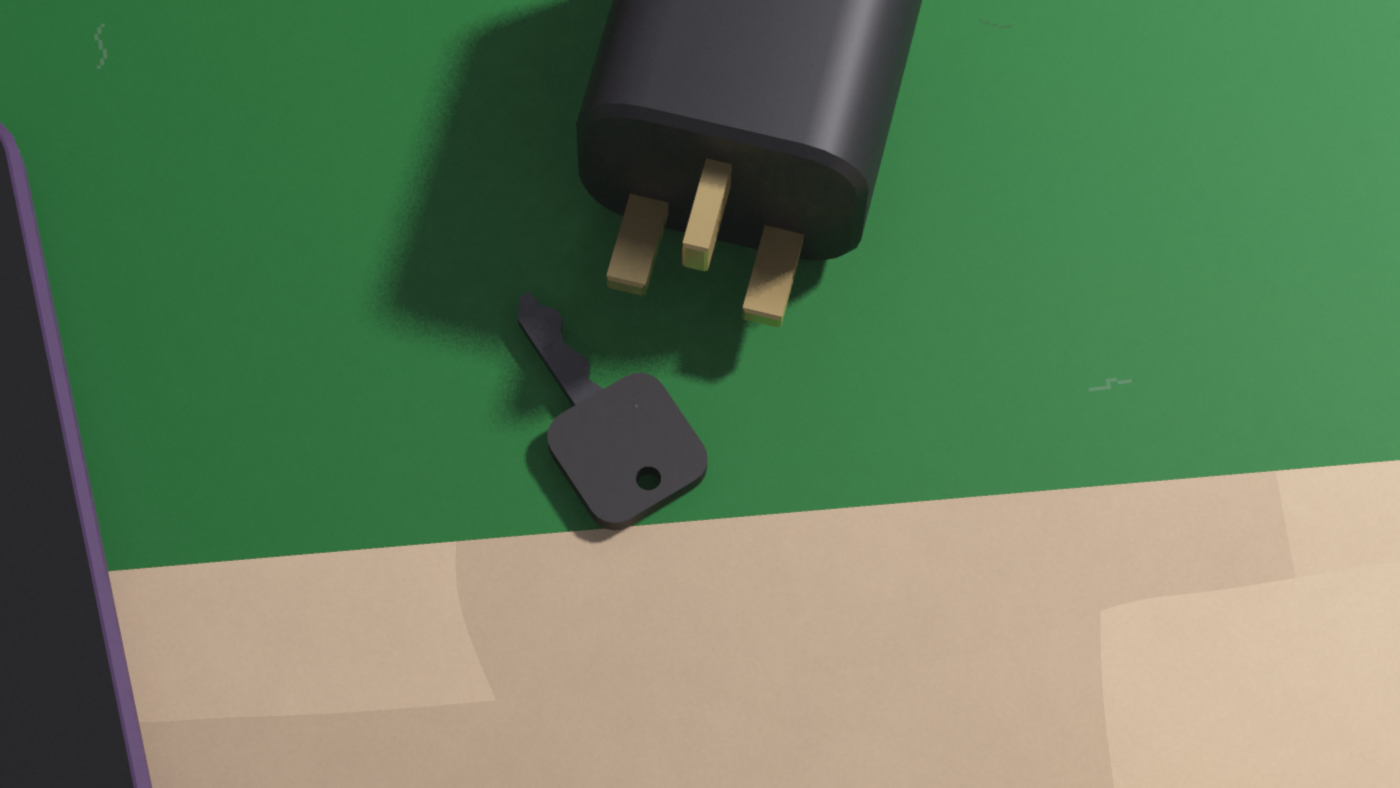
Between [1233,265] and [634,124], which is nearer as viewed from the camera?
[634,124]

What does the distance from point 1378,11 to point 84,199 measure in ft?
0.711

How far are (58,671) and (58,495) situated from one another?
2.8 centimetres

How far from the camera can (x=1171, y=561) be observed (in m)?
0.483

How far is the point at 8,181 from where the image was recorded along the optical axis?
1.625ft

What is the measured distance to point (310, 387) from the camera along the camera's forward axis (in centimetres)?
49.2

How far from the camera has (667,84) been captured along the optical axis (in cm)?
46.8

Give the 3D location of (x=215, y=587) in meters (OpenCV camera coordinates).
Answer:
(-0.075, 0.030, 0.479)

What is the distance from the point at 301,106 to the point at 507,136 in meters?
0.034

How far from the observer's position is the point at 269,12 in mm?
517

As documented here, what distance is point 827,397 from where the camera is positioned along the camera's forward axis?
0.493m

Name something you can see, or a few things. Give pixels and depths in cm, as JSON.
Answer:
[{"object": "key", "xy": [613, 431], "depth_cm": 48.6}]

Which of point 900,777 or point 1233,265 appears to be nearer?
point 900,777

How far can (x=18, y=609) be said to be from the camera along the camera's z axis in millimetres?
469

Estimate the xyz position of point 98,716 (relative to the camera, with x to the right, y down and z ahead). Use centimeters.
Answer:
(-9.0, 4.8, 46.3)

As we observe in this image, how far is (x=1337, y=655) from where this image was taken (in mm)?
478
